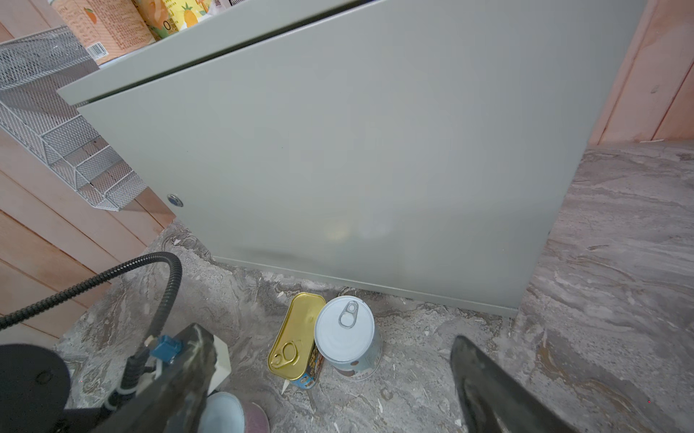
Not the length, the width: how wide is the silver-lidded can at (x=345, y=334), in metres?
approximately 0.073 m
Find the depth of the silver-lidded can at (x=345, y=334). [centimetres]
approximately 28.5 cm
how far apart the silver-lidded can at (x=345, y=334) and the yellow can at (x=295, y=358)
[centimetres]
approximately 6.9 cm
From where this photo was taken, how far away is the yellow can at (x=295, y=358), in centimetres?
approximately 29.5 cm
